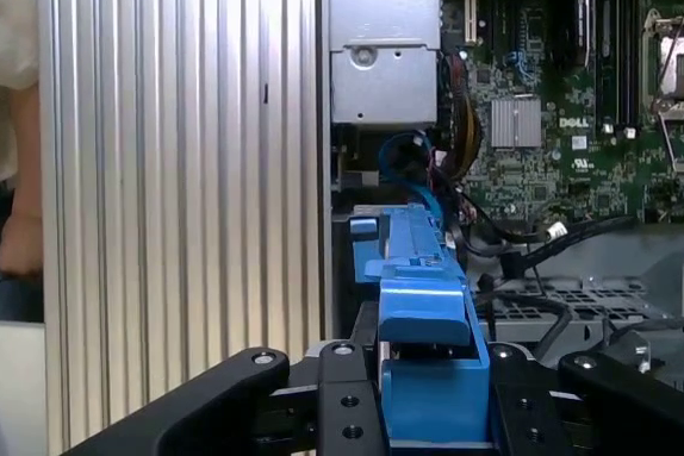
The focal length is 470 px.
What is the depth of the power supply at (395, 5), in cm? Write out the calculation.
Actual size: about 6.5 cm
Edges: (328, 5), (439, 5)
Apparent size = 439 - 328 = 111 px
Depth = focal length * actual size / apparent size = 470 * 6.5 / 111 = 27.5 cm
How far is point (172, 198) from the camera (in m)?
0.45
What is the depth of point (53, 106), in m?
0.44
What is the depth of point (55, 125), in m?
0.45
